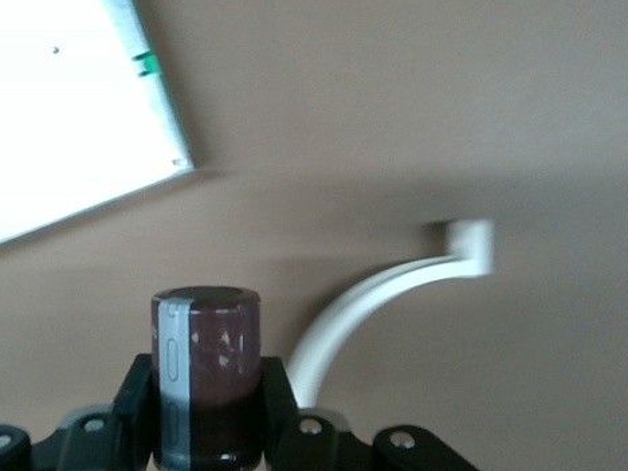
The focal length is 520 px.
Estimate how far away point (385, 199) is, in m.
0.259
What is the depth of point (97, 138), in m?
0.221
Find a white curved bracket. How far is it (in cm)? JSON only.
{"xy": [468, 239], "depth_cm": 23.6}
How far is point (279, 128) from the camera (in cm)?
25.8
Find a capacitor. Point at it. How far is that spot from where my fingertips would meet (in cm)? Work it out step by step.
Where the fingertips would meet: at (209, 402), depth ≈ 16.4 cm
Capacitor: at (205, 340), depth ≈ 12.7 cm
Ahead = object depth - fingertip depth = 12.7 - 16.4 = -3.7 cm
Right of the fingertips ≈ 0.2 cm
Down from the fingertips ≈ -2.9 cm
Straight-line distance = sqrt(ahead^2 + right^2 + down^2) = sqrt((-3.7)^2 + 0.2^2 + (-2.9)^2) = 4.7 cm
